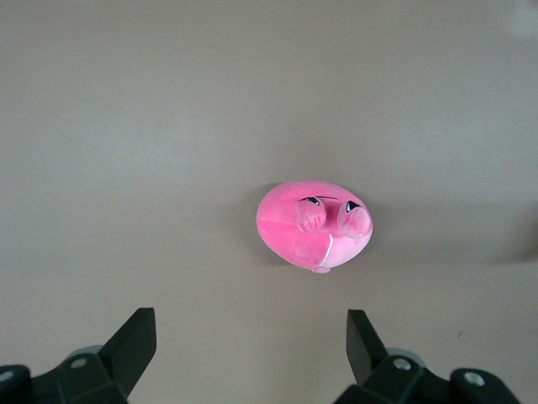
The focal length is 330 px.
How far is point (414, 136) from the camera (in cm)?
61.1
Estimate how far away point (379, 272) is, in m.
0.634
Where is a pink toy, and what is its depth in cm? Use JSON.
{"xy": [314, 223], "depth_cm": 44.1}
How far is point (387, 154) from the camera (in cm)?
61.3
